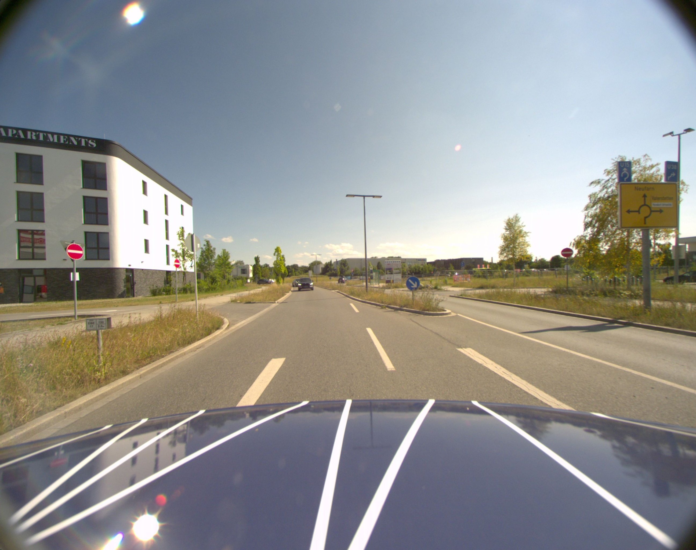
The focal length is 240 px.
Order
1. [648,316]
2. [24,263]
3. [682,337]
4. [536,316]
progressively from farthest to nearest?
1. [24,263]
2. [536,316]
3. [648,316]
4. [682,337]

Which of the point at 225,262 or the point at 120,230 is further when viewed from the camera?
the point at 225,262

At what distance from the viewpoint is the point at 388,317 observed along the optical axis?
896cm

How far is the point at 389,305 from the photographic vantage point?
1079cm

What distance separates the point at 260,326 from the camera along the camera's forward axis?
8.37 metres

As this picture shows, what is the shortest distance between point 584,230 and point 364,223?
42.7 ft

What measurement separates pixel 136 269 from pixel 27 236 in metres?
7.46

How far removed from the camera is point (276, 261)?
3391cm

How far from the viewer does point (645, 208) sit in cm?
738

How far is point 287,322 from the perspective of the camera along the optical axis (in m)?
8.80

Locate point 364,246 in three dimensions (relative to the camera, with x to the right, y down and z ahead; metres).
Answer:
(1.07, -2.22, 17.10)

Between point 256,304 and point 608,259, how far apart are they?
798 inches

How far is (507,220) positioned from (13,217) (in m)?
42.4

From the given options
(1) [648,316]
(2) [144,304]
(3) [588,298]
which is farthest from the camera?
(2) [144,304]

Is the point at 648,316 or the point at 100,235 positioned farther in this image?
the point at 100,235

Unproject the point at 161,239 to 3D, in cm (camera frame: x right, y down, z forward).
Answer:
(-2272, -457, 2959)

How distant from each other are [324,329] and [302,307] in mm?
5646

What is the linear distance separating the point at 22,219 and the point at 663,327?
38.9 meters

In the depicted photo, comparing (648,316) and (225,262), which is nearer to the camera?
(648,316)

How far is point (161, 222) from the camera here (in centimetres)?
2962

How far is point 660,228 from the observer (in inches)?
292

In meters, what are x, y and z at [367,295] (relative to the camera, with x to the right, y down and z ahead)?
(1.16, 1.12, 15.86)

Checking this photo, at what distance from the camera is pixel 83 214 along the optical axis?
21750 millimetres
